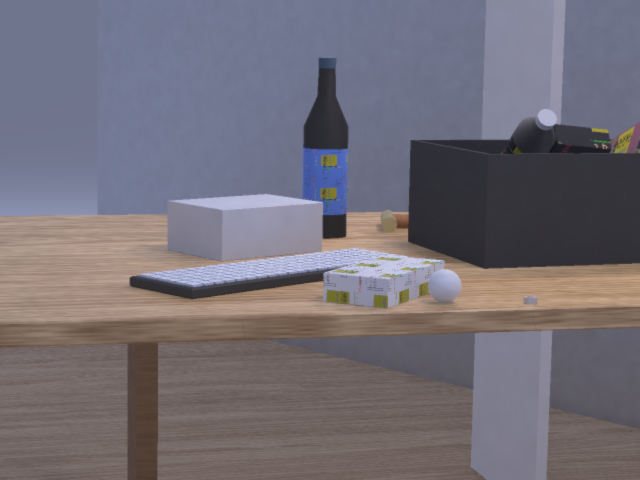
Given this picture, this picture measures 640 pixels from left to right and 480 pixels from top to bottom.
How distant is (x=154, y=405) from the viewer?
12.246ft

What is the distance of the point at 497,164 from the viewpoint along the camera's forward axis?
88.17 inches

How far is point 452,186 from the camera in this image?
2.36m

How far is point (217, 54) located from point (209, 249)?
168.59 inches

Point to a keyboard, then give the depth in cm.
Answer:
(250, 274), 205.4 cm

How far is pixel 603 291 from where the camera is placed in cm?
207.3

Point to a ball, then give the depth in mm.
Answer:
(444, 286), 1939 mm

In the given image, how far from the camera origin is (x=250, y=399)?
210.92 inches

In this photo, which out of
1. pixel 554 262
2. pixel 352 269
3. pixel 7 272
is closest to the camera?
pixel 352 269

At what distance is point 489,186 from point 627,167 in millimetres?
231

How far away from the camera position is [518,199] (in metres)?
2.26

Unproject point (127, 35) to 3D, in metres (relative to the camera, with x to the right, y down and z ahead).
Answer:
(-0.880, -0.935, 6.954)

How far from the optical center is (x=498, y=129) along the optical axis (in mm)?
4292

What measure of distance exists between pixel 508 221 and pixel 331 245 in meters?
0.34

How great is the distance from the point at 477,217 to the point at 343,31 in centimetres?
373.7

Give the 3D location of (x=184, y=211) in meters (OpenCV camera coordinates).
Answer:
(-0.209, -0.044, 2.342)

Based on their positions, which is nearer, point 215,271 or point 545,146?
point 215,271

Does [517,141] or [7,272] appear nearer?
[7,272]

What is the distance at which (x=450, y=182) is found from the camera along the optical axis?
2.36 m
